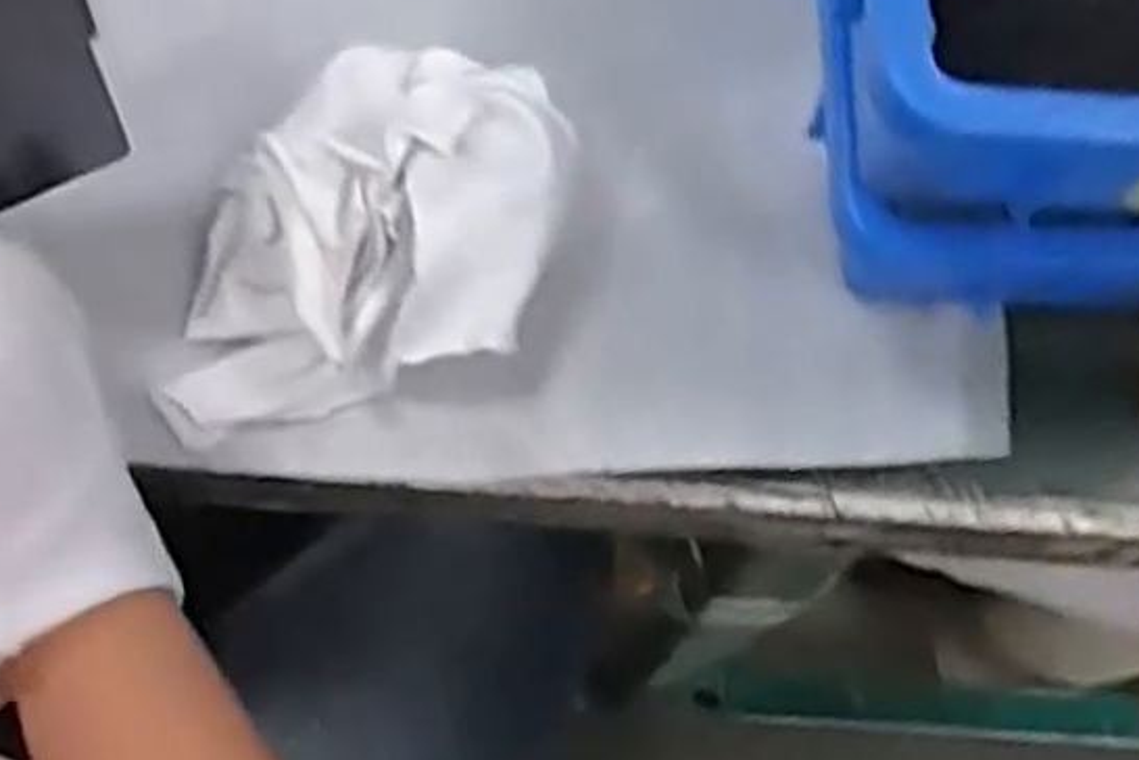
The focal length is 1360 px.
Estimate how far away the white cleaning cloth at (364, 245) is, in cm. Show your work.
Edges: (532, 71), (180, 440)
True span ≈ 14.6 cm
Apparent span = sqrt((532 - 180)^2 + (440 - 71)^2) = 510 px
Distance from the camera = focal length * true span / apparent span = 1360 * 14.6 / 510 = 38.9 cm
